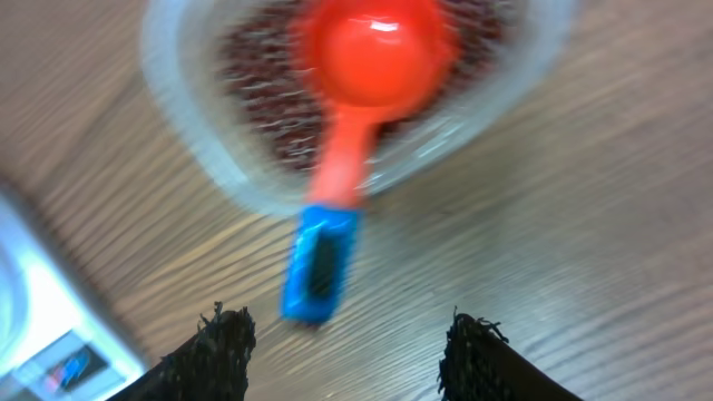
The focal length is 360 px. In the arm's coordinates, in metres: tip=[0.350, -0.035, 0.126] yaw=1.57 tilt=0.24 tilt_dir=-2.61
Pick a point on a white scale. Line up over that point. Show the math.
White scale: at (70, 360)
Spot straight below the gripper: (381, 206)
Gap right in the picture ~ -0.228 m
Gap up in the picture ~ -0.123 m
Picture right, in the arm's axes = (cos(yaw), sin(yaw)) = (cos(1.57), sin(1.57)) = (0.001, 1.000)
Picture up, in the arm's axes = (-sin(yaw), cos(yaw)) = (-1.000, 0.001)
Move = gap right * picture right + gap up * picture up = -0.228 * (0.001, 1.000) + (-0.123) * (-1.000, 0.001) = (0.123, -0.228) m
Target = tip + move = (0.350, -0.035) + (0.123, -0.228) = (0.473, -0.263) m
Length of the move = sqrt(0.123**2 + (-0.228)**2) = 0.259 m
Lined up to begin with (within 0.02 m)? 0.259 >= 0.02, so no
